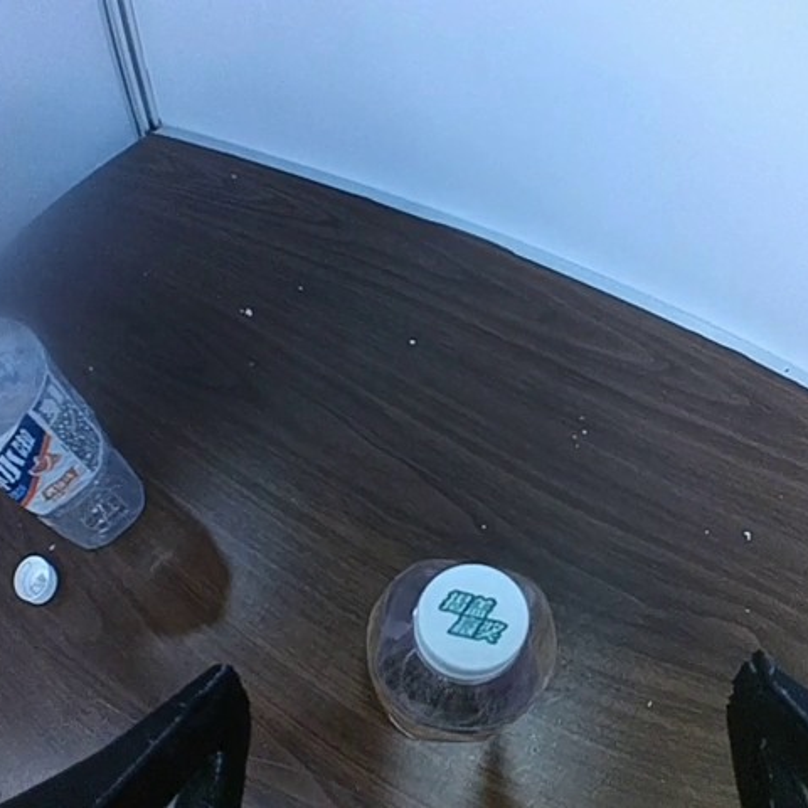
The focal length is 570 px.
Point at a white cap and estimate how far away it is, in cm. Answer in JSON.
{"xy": [470, 618], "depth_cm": 13.8}
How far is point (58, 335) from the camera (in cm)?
40.2
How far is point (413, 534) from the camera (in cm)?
34.1
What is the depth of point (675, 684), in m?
0.30
